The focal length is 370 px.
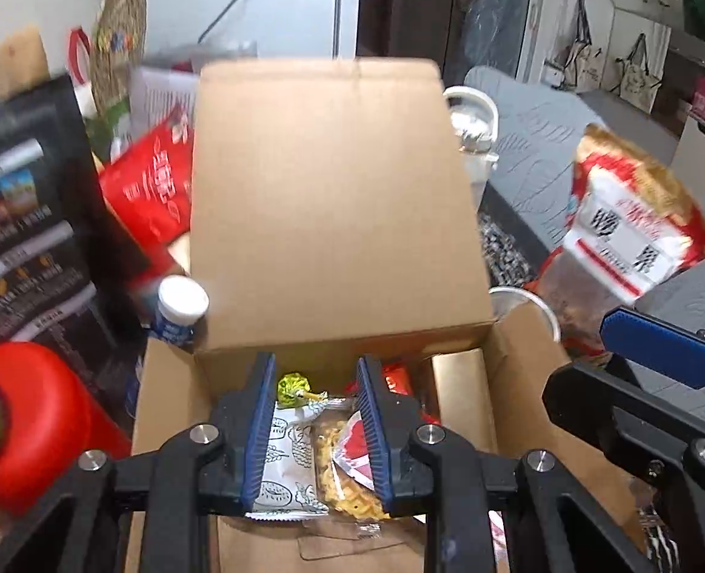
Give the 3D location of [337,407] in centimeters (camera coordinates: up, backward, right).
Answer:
(-9.5, -28.2, -1.1)

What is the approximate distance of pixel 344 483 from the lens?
237 millimetres

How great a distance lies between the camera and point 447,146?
0.303 m

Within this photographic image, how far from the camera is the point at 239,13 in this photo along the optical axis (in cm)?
61.8

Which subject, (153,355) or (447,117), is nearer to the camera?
(153,355)

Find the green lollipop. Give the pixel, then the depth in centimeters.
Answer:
[293,388], 26.1 centimeters

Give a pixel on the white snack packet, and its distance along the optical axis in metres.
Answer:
(280, 469), 0.223 metres

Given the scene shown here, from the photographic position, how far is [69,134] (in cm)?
15.5

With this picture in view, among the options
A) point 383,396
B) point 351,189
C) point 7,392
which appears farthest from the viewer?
point 351,189

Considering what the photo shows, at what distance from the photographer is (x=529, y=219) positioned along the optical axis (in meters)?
0.616

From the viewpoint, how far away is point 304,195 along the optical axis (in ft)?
0.886

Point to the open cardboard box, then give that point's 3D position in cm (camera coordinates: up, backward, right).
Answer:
(339,220), at (4.9, -27.2, -1.0)

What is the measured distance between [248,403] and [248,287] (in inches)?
6.68

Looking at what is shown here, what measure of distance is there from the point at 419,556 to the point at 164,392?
0.219 metres

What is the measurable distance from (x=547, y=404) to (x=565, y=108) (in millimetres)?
708

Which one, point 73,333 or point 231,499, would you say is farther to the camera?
point 73,333

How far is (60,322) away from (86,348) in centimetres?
3.1

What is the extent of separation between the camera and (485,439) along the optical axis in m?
0.258

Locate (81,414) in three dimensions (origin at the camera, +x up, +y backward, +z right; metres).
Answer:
(-0.069, -0.147, -0.137)

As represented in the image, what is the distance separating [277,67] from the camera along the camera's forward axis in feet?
0.944
